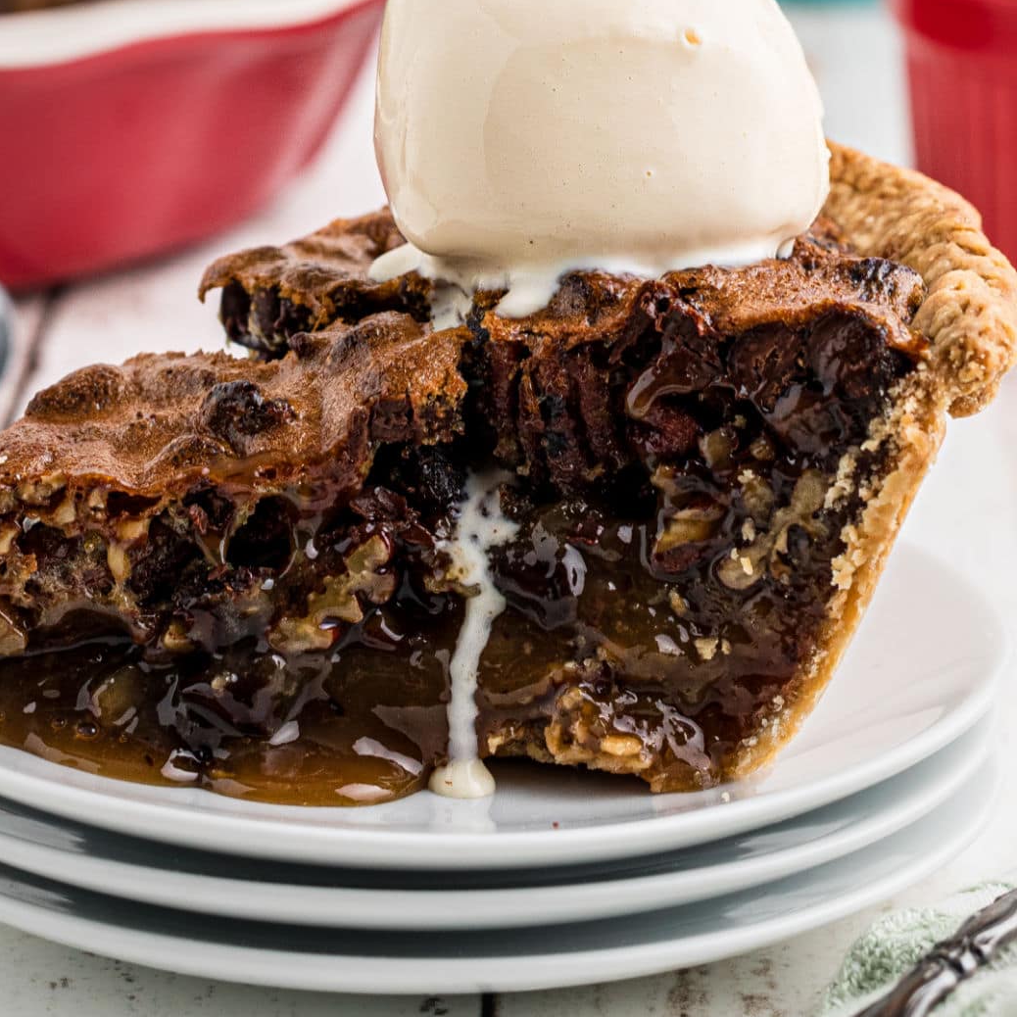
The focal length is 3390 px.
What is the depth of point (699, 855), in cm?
36.7
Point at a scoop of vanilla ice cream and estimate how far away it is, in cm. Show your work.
Pixel: (587, 90)
Endpoints: (383, 30), (827, 165)
Apparent size = √((827 − 383)² + (165 − 30)²) = 464 px
Real size ≈ 5.4 cm
Depth = focal length × real size / apparent size = 3390 × 5.4 / 464 = 39.5 cm
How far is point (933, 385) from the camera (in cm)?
37.7
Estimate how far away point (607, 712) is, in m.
0.390
